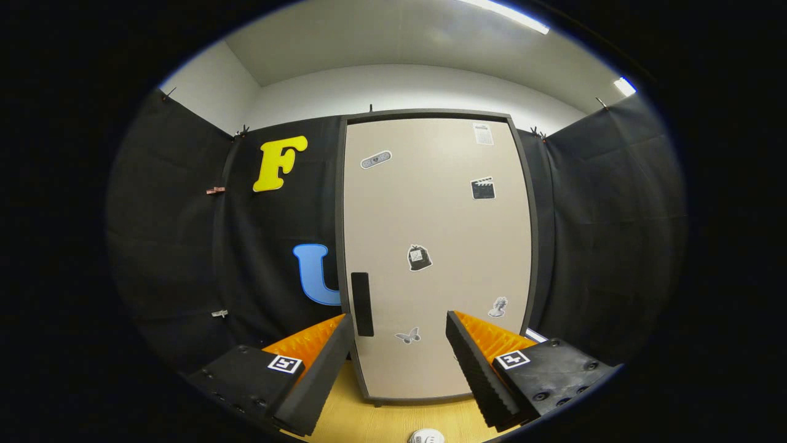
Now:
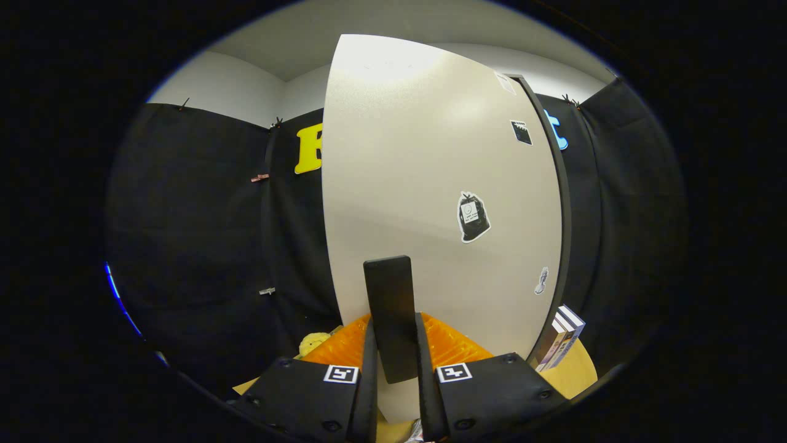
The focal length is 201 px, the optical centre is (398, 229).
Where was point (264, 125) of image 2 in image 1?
[229, 132]
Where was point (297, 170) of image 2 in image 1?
[256, 187]
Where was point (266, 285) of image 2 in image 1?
[218, 307]
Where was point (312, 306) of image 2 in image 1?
[267, 332]
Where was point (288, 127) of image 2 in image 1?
[253, 138]
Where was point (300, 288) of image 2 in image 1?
[252, 312]
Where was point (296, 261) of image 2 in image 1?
[247, 284]
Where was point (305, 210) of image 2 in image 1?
[259, 230]
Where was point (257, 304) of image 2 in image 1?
[210, 326]
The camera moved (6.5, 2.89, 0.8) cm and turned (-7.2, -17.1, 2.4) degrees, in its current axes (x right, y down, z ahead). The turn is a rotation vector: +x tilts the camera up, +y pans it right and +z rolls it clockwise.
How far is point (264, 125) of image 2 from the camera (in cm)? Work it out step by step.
In image 1: (229, 132)
Lens distortion: too large to triangulate
Depth by eye ~ 83.6 cm
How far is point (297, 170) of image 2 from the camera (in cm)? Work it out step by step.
In image 1: (256, 187)
Lens distortion: too large to triangulate
Depth by eye ~ 83.8 cm
